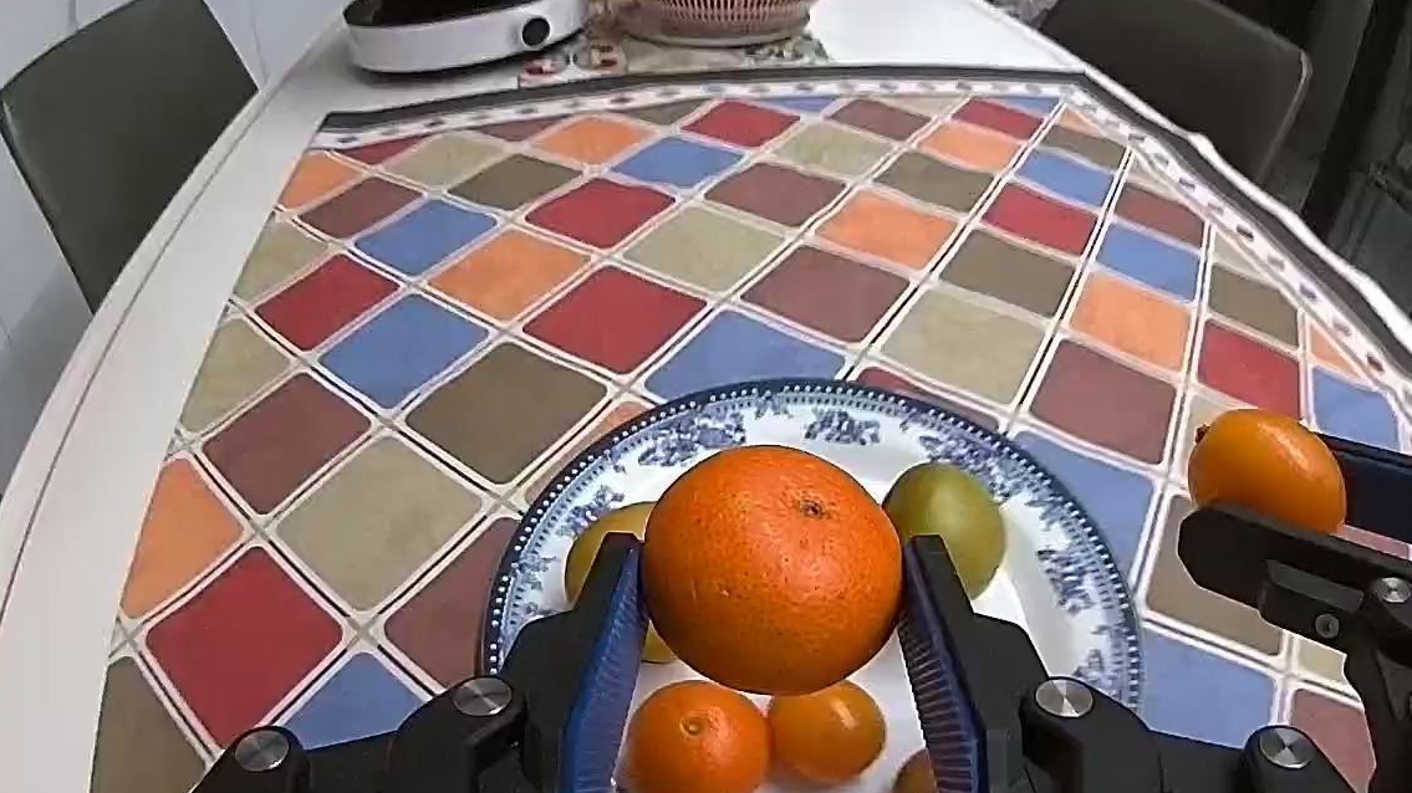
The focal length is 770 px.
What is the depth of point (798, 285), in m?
0.393
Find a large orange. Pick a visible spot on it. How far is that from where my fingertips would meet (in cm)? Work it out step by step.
Where the fingertips would meet: at (770, 560), depth ≈ 13.1 cm
Large orange: at (769, 562), depth ≈ 9.8 cm
Forward = object depth - fingertip depth = 9.8 - 13.1 = -3.3 cm
Right of the fingertips ≈ 0.0 cm
Down from the fingertips ≈ -0.9 cm
Distance = sqrt(forward^2 + right^2 + down^2) = sqrt((-3.3)^2 + 0.0^2 + (-0.9)^2) = 3.4 cm
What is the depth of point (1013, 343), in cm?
36.6
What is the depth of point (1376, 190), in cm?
110.1
